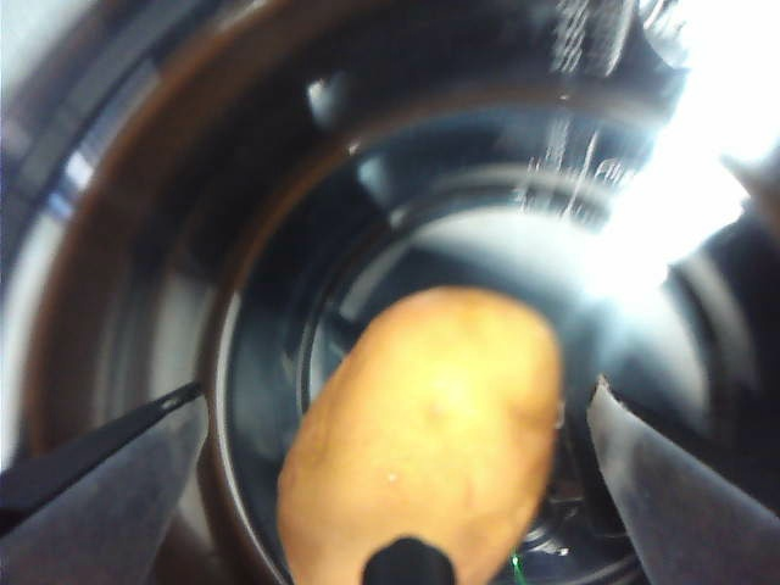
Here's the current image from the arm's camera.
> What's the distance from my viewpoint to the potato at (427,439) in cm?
11.5 cm.
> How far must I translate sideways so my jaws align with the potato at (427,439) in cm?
0.6 cm to the right.
